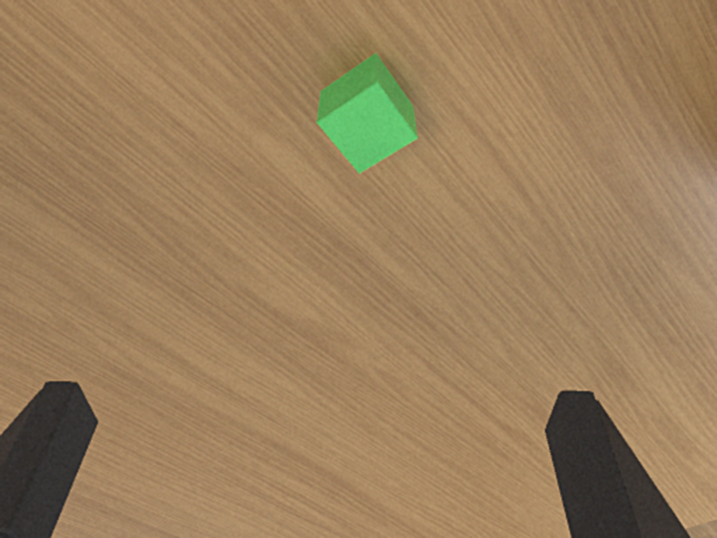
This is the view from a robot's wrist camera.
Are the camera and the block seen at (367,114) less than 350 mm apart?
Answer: Yes
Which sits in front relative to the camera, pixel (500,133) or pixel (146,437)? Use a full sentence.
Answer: For pixel (500,133) versus pixel (146,437), closer to the camera is pixel (500,133).
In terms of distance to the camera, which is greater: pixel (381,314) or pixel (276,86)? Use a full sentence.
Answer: In this photo, of pixel (381,314) and pixel (276,86), the more distant one is pixel (381,314).
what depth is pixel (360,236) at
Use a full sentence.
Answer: By my estimate, pixel (360,236) is 299 mm from the camera.
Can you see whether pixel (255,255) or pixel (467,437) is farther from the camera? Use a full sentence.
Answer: Comparing how far pixel (255,255) and pixel (467,437) are from the camera, the farther is pixel (467,437).
